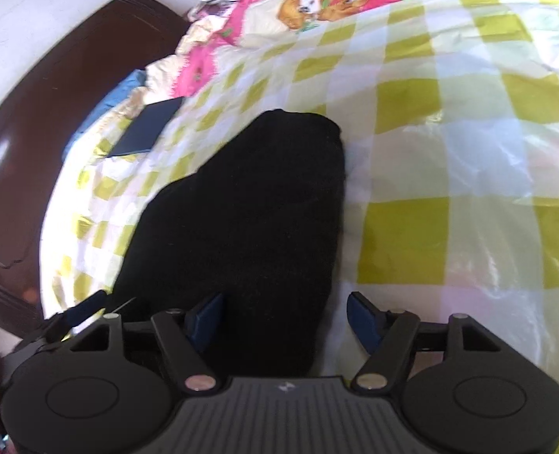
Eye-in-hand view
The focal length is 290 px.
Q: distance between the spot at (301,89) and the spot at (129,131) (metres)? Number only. 0.611
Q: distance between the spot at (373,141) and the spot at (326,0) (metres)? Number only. 0.491
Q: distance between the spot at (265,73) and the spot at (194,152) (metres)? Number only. 0.162
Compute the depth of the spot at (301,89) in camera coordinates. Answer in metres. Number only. 0.303
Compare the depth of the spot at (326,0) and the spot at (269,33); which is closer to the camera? spot at (326,0)
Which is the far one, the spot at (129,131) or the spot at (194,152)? spot at (129,131)
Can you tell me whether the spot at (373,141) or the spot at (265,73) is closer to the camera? spot at (373,141)
